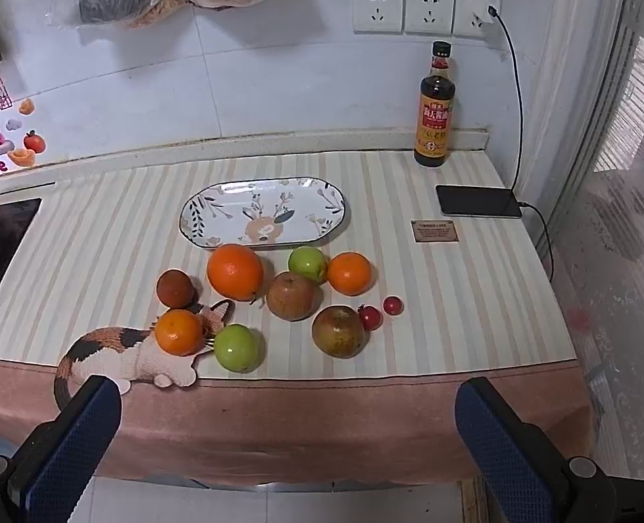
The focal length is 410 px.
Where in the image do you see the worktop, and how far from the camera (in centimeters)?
[79,277], 61.2 centimeters

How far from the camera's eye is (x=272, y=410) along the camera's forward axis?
47.2cm

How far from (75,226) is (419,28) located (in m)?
0.739

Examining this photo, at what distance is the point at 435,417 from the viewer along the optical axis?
0.459 metres

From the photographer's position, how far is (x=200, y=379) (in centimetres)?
49.7

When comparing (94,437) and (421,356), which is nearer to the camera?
(94,437)

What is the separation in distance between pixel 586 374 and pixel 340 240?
499mm

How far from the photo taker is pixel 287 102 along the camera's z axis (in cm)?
72.2

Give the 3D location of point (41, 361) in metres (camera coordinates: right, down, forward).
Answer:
(-0.429, 0.156, 0.506)

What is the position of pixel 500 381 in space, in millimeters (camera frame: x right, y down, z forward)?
(236, 156, 482)

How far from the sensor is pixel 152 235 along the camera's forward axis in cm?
66.7

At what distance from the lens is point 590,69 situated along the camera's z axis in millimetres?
493

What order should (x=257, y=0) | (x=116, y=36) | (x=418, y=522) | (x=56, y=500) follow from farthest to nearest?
(x=418, y=522), (x=116, y=36), (x=257, y=0), (x=56, y=500)

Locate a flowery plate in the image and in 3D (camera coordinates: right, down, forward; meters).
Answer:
(204,218), at (-0.201, -0.074, 0.677)

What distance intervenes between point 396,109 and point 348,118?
0.094m

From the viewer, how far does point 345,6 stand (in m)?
0.575

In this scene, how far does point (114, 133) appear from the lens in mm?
735

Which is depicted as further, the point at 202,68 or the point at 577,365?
the point at 202,68

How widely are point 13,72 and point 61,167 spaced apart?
0.850ft
